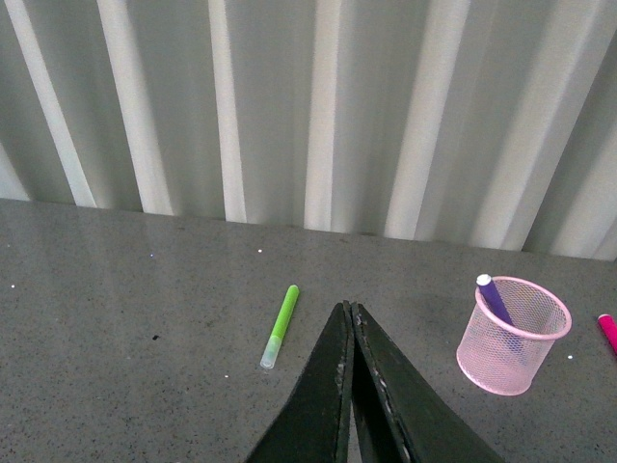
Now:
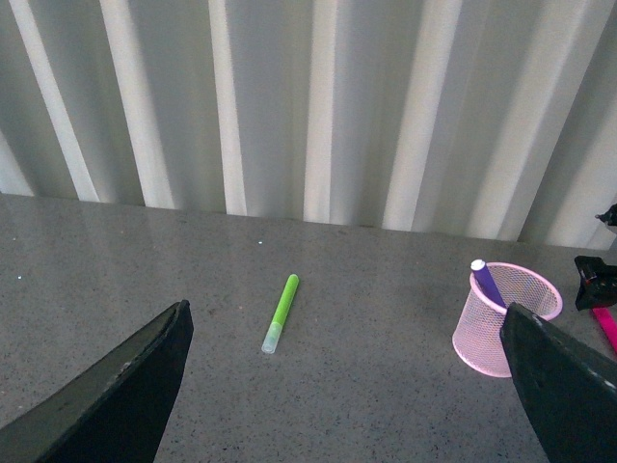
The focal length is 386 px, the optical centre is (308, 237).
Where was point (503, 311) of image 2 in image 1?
[510, 328]
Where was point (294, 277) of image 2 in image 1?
[294, 287]
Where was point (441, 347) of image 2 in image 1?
[444, 363]
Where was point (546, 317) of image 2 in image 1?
[553, 336]
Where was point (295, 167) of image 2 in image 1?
[296, 173]
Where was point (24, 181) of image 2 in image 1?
[20, 185]
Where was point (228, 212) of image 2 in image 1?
[228, 219]
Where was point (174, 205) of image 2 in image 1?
[172, 212]
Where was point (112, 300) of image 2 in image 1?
[107, 310]
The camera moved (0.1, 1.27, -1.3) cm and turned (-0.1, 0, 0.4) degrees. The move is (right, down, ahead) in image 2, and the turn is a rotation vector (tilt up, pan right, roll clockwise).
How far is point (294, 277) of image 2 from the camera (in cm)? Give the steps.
Same point in image 1: (294, 287)
Lens distortion: small
Corrected for the turn = (294, 287) rotated by (0.1, 0, -0.4) degrees = (294, 286)
Disparity in y = 286 − 277 = 9 px, too small to triangulate
Depth ≈ 54.0 cm
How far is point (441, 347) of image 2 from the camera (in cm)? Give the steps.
Same point in image 1: (444, 363)
Lens distortion: small
Corrected for the turn = (444, 363) rotated by (0.1, 0, -0.4) degrees = (445, 361)
Disparity in y = 361 − 347 = 14 px
Pixels from centre = 361 − 237 = 124 px
Depth = (focal length × move down − pixels from centre × move ahead) ÷ disparity = (386 × 1.27 − 124 × (-1.3)) ÷ 14 = (490.22 − (-161.2)) ÷ 14 = 651.42 ÷ 14 = 46.5 cm
